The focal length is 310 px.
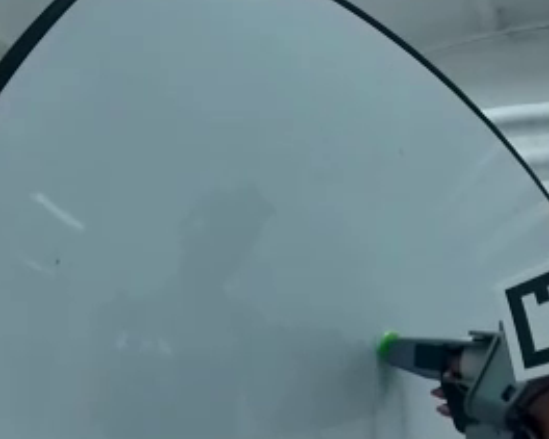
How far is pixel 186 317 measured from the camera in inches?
8.48

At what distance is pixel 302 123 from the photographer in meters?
0.344

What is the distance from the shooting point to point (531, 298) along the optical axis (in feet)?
0.529

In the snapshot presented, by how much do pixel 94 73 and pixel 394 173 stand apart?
1.075ft

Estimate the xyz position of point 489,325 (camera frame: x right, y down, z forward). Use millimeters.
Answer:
(315, 129, 393)

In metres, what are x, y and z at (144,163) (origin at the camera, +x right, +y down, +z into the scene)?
(-0.101, -0.049, 0.250)

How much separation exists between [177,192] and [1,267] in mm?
142

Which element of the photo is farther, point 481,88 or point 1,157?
point 481,88

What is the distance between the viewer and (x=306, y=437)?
217 millimetres

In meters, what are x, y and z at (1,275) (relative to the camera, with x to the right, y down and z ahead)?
(-0.185, 0.023, 0.171)

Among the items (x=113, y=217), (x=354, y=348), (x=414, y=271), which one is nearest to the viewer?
(x=113, y=217)

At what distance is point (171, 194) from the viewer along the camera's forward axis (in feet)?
0.817

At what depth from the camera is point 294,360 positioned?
0.239 metres

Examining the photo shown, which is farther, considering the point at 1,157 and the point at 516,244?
the point at 516,244

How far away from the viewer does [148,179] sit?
24.6 centimetres

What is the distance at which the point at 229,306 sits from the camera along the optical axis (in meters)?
0.233

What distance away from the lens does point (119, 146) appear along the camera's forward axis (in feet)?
0.807

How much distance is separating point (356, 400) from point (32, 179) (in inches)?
12.97

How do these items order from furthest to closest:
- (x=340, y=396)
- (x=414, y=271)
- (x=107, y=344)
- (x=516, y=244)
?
(x=516, y=244), (x=414, y=271), (x=340, y=396), (x=107, y=344)

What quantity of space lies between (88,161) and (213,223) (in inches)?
4.30

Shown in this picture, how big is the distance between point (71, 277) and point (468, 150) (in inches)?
23.27

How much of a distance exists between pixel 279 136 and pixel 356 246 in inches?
5.15

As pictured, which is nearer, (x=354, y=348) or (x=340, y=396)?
(x=340, y=396)
